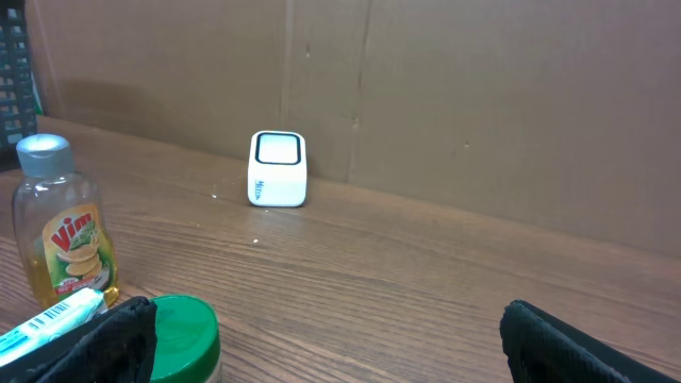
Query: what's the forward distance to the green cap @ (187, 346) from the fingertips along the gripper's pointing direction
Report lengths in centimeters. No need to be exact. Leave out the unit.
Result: 8
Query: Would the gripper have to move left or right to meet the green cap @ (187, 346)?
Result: left
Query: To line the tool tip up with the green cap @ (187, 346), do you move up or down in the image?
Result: down
